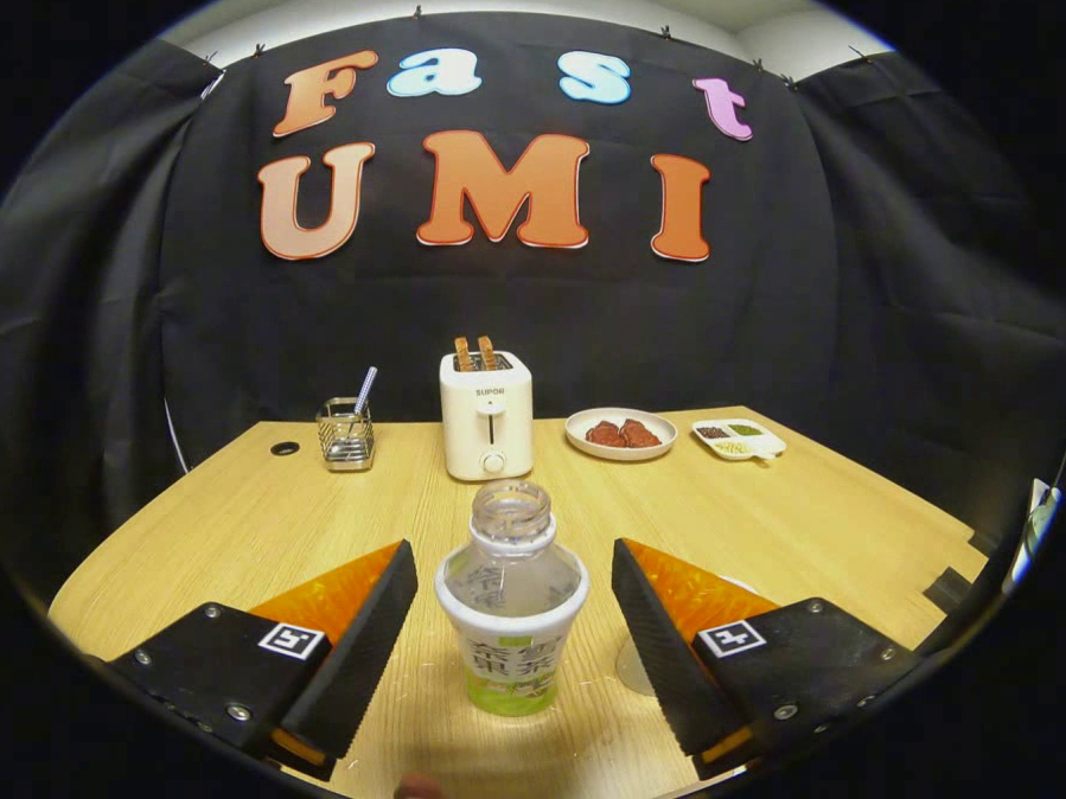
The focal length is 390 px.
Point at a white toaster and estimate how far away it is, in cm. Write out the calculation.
Pixel: (487, 394)
Endpoints: (442, 418), (531, 413)
Size in the image = √((531 − 442)² + (418 − 413)²) = 89 px
Real size ≈ 10.8 cm
Depth = focal length × real size ÷ size in the image = 390 × 10.8 ÷ 89 = 47.3 cm
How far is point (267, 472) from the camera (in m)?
0.468
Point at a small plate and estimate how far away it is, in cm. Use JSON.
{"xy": [619, 453], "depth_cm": 54.3}
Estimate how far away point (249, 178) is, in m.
0.575
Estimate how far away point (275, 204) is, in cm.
60.8
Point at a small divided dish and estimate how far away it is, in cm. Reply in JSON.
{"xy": [735, 439], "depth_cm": 59.2}
